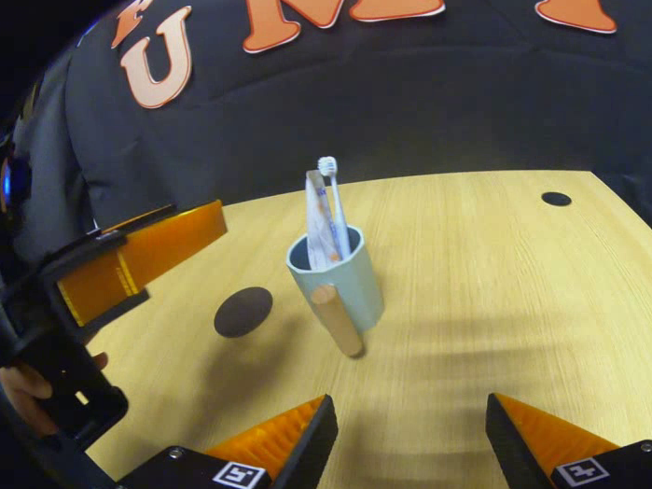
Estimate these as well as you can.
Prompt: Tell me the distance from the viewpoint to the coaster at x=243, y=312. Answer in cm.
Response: Around 36.4cm.

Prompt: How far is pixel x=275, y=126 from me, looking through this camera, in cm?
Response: Roughly 54.8cm from the viewpoint.

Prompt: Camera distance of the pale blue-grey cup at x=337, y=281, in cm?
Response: Depth: 23.1cm.

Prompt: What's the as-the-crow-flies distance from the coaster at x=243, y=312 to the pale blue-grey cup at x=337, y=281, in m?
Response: About 0.183m, straight-line.

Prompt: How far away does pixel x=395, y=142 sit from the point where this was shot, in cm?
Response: The camera is 52.0cm from pixel x=395, y=142.

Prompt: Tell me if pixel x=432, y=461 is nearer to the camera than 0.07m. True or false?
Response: false

